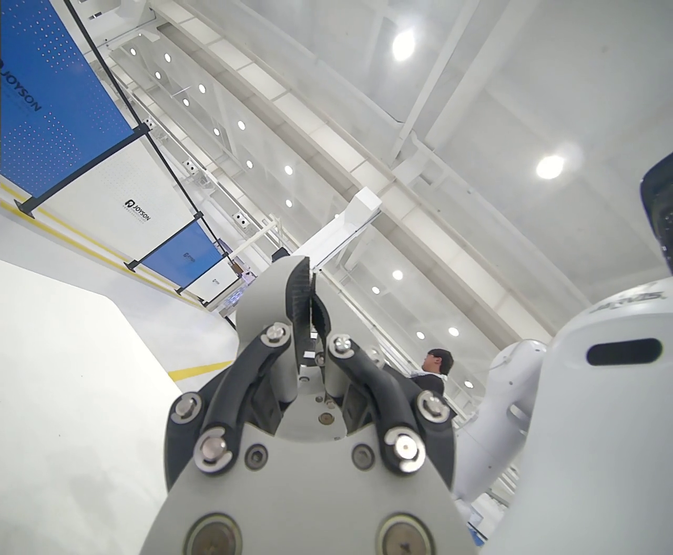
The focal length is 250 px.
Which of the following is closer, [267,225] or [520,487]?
[520,487]

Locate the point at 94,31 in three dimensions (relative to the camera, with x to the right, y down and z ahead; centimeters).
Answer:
(-454.7, -507.2, 437.7)

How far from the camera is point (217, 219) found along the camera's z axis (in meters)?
6.21

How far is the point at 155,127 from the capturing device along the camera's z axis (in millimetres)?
5960

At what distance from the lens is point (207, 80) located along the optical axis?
4846 millimetres

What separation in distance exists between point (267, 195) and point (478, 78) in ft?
16.56

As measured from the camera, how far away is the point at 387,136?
11.150 feet

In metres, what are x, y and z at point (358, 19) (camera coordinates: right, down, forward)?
(0.435, -2.855, 2.566)

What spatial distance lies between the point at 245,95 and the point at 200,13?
1.69 metres

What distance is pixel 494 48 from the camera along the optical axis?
6.215ft

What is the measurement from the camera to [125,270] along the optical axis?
2.84 m

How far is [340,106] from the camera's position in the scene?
361.9 cm

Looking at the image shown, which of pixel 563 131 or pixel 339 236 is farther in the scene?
pixel 339 236

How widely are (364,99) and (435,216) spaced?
1884 mm

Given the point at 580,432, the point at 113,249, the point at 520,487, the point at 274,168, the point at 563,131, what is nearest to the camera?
the point at 580,432

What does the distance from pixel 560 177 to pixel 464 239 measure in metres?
1.37

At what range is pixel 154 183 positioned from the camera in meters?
2.50
